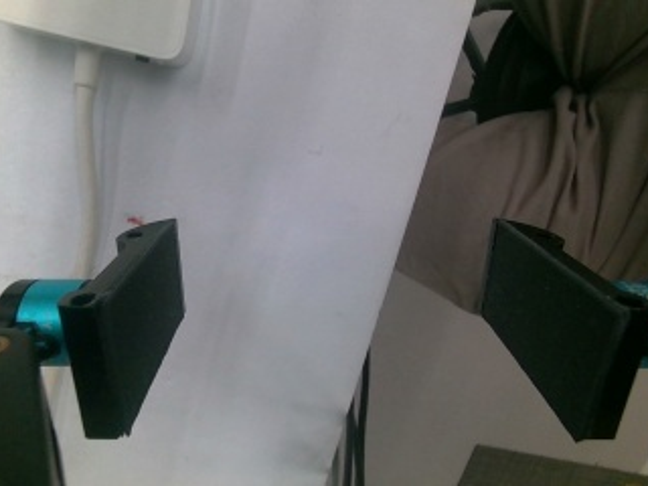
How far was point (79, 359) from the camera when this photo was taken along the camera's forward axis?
2.76 inches

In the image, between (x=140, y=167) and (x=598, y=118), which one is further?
(x=598, y=118)

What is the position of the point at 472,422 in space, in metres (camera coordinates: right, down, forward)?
(0.373, 0.451, 1.130)

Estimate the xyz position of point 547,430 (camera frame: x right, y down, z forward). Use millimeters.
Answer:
(582, 489, 1184)

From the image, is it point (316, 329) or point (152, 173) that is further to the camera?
point (316, 329)

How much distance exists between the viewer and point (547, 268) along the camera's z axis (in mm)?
89

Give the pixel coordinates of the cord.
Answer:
[84, 152]

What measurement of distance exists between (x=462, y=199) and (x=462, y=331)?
693mm

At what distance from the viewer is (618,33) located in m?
0.396

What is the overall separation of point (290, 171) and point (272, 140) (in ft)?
0.061

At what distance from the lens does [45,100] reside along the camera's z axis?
20.0cm

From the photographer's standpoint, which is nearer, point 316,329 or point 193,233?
point 193,233

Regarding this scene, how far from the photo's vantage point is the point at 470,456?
116.7cm

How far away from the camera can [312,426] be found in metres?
0.281

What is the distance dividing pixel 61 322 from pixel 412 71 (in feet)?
0.686

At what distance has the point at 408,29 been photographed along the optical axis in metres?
0.222

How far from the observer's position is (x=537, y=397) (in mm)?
1138

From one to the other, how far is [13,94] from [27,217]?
0.061m
